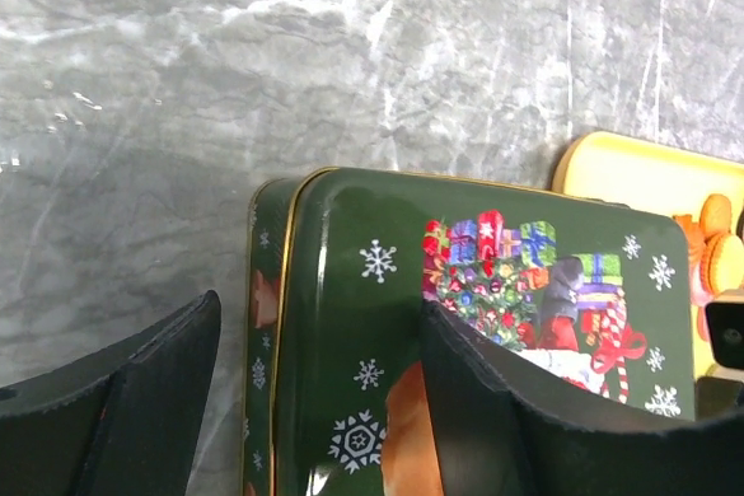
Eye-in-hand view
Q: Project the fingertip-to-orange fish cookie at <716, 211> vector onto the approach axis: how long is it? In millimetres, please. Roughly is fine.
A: That'd be 183 mm.
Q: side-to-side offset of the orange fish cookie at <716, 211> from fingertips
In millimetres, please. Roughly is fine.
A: 292 mm to the right, approximately.
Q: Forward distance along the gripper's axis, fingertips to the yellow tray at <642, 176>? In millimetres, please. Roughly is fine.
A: About 165 mm, forward only.
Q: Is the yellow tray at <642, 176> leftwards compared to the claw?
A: No
